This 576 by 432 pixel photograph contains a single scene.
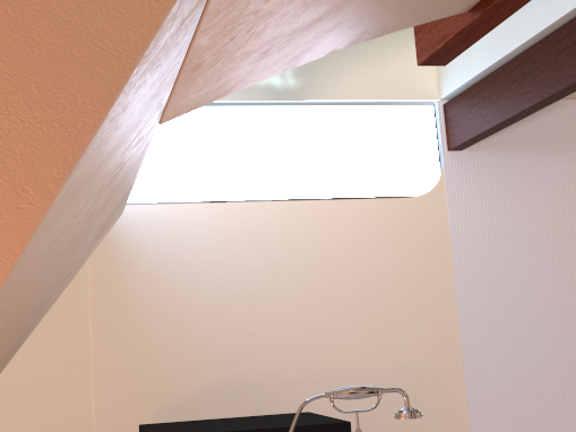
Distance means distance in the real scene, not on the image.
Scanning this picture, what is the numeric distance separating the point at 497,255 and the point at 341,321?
1038 mm

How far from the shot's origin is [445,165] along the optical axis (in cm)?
595

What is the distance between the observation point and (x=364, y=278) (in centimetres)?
574

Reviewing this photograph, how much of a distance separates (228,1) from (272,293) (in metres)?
4.37

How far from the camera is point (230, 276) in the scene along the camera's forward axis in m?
5.57

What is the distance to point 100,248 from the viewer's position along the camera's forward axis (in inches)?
214

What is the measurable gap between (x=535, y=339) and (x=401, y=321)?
2.73 ft

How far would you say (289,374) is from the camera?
5568mm

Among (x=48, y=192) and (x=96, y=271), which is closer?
(x=48, y=192)

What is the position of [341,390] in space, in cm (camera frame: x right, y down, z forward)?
(13, 43, 249)

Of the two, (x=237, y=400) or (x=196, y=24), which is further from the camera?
(x=237, y=400)

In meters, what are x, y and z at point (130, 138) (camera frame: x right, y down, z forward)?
(-0.24, -0.12, 1.55)

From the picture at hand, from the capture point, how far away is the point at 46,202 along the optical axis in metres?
1.20

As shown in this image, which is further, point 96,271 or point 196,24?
point 96,271

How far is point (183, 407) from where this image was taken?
17.8 ft

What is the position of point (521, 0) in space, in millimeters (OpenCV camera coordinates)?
(652, -603, 2786)

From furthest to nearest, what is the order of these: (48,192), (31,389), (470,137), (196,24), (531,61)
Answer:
(470,137) → (31,389) → (531,61) → (196,24) → (48,192)

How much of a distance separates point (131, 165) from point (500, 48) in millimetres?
3574

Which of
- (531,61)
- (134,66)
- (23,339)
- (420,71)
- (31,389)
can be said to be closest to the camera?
(134,66)

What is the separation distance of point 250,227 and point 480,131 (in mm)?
1381

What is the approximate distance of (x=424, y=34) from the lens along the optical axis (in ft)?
10.9

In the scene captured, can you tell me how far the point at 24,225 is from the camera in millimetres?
1229

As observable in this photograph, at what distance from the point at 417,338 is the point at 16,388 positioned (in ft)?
7.27
